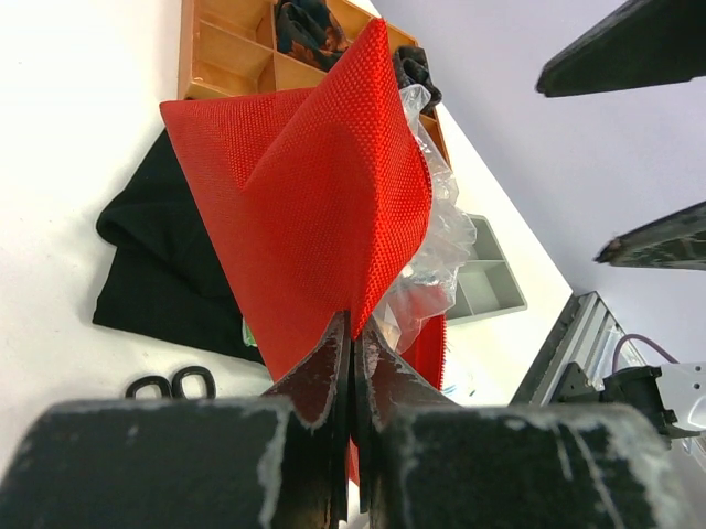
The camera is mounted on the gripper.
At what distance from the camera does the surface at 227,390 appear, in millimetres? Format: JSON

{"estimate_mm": 342}

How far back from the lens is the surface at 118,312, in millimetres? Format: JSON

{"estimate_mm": 308}

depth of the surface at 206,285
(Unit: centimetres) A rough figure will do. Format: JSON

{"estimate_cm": 34}

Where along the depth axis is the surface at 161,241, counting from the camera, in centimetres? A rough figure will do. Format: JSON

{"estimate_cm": 33}

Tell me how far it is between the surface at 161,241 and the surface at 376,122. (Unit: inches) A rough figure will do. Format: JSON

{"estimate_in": 11}

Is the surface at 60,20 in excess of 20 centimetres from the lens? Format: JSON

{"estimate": true}

